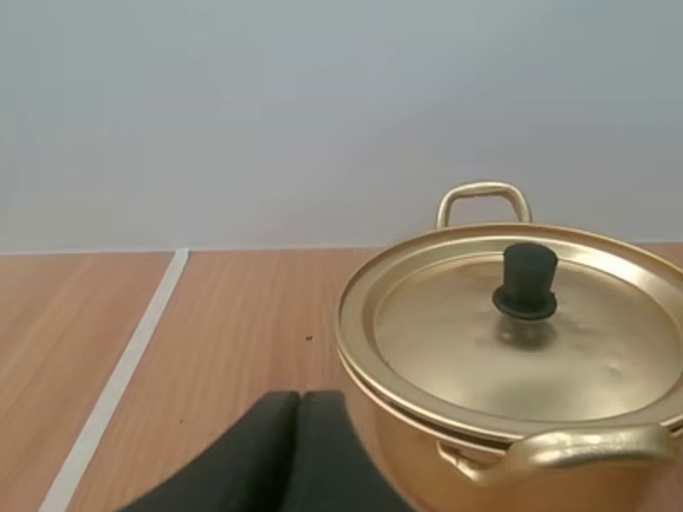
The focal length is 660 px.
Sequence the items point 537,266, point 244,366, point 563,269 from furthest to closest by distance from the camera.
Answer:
point 244,366, point 563,269, point 537,266

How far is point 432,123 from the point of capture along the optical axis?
1.484 ft

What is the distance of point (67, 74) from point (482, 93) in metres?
0.278

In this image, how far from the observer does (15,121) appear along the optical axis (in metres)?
0.465

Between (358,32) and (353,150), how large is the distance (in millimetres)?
80

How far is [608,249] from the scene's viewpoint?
0.330 metres

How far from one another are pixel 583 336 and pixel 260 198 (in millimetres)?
283

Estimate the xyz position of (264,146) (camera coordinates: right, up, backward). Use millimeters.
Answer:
(-54, 77, -466)

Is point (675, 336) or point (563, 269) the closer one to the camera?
point (675, 336)

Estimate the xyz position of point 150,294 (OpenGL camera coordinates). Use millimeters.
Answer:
(-131, -27, -455)

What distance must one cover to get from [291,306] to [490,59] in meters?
0.210

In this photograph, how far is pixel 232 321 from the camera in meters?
0.420

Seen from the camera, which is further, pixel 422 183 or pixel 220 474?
pixel 422 183

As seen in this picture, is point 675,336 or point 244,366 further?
point 244,366

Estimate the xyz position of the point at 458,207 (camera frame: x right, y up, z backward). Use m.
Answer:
(0.087, 0.036, -0.482)

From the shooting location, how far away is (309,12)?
420mm

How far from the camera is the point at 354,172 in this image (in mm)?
472

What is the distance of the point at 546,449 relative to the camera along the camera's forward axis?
0.638 feet

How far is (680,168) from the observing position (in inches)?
18.02

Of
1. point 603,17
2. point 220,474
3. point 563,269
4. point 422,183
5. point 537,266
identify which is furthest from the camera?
point 422,183

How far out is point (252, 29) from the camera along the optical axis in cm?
42.7

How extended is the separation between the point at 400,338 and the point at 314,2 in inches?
9.57

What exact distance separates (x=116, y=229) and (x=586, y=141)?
1.153 ft
